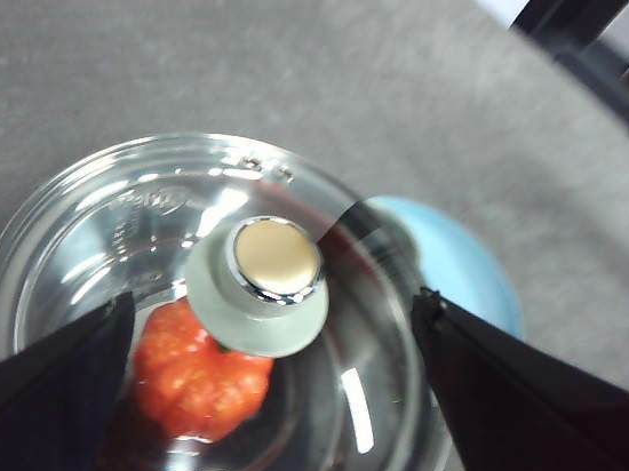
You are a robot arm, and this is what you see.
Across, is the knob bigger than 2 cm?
yep
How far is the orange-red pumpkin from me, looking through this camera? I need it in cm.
approximately 26.8 cm
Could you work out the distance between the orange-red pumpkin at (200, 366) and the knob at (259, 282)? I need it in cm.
approximately 8.0 cm
